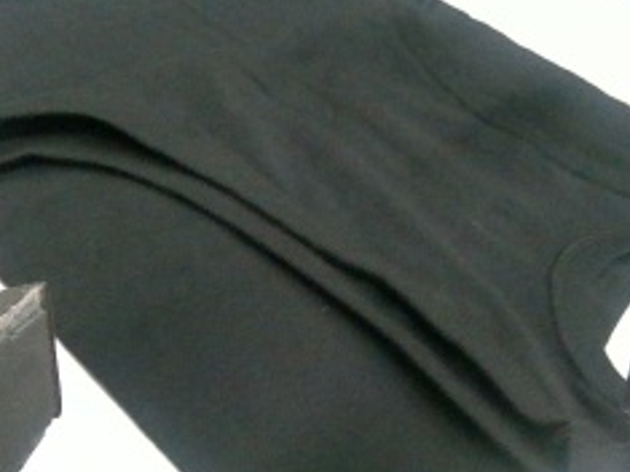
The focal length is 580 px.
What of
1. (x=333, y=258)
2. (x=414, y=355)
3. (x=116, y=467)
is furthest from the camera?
(x=333, y=258)

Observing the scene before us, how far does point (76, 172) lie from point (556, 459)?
0.623ft

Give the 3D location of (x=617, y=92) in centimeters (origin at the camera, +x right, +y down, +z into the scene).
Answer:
(20.4, -9.6, 40.6)

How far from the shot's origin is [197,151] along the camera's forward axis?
0.242 meters

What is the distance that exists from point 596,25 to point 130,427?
0.480 meters

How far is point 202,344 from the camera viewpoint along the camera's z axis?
0.594 ft

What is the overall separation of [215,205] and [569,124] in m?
0.225

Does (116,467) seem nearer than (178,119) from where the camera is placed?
Yes

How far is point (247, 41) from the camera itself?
1.038 ft

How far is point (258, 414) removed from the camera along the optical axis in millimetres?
170

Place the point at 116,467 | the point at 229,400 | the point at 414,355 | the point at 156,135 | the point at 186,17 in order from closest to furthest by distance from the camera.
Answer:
the point at 116,467, the point at 229,400, the point at 414,355, the point at 156,135, the point at 186,17

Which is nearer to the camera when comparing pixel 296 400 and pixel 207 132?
pixel 296 400

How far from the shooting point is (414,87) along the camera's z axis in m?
0.326

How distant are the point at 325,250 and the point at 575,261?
11.7 cm

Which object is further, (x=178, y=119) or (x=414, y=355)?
(x=178, y=119)

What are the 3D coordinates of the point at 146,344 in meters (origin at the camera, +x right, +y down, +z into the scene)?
(-0.052, 0.034, 0.176)

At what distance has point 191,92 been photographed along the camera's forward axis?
0.271 metres

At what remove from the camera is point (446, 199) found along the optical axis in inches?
10.40

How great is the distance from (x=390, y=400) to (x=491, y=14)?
349mm

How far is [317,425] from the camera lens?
173 mm

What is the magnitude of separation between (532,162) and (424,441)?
0.181 m

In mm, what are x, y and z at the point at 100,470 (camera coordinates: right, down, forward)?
(-57, 62, 148)

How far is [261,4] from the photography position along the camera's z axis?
13.77 inches
